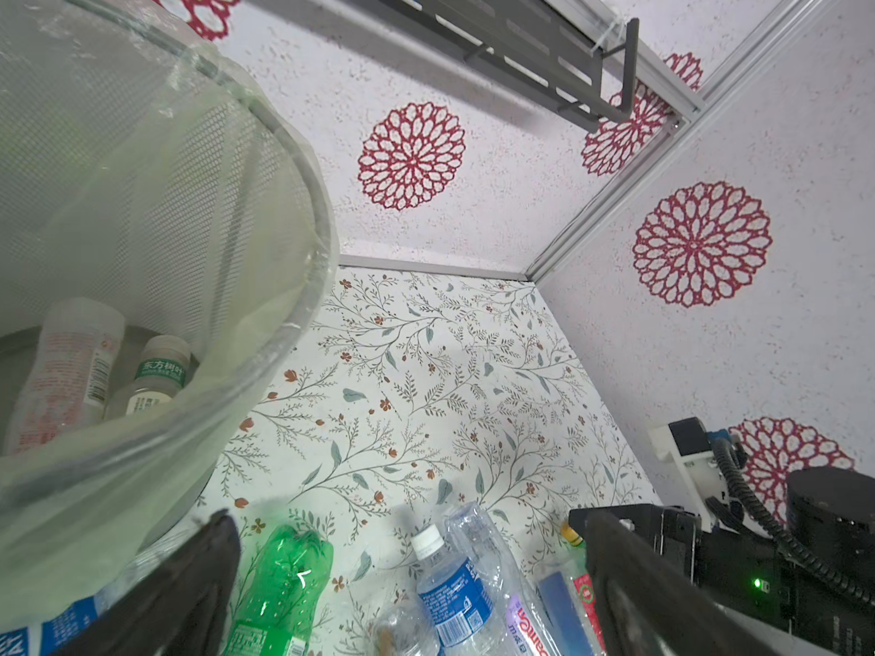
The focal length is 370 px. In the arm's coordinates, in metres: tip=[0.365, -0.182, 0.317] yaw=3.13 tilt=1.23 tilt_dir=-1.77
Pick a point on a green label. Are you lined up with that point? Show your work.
Green label: at (157, 380)
Going straight down, the gripper lands at: (260, 621)
Gap right in the image ≈ -0.133 m
Gap up in the image ≈ 0.160 m
Image right, in the arm's axes = (cos(yaw), sin(yaw)) = (cos(3.13), sin(3.13)) = (-1.000, 0.012)
Image up, in the arm's axes = (-sin(yaw), cos(yaw)) = (-0.012, -1.000)
Move = gap right * image right + gap up * image up = -0.133 * (-1.000, 0.012) + 0.160 * (-0.012, -1.000) = (0.131, -0.162) m
New position = tip + move = (0.365, -0.182) + (0.131, -0.162) = (0.496, -0.344) m
Distance to move = sqrt(0.131^2 + (-0.162)^2) = 0.208 m
Lined up (within 0.02 m)? 0.208 >= 0.02, so no
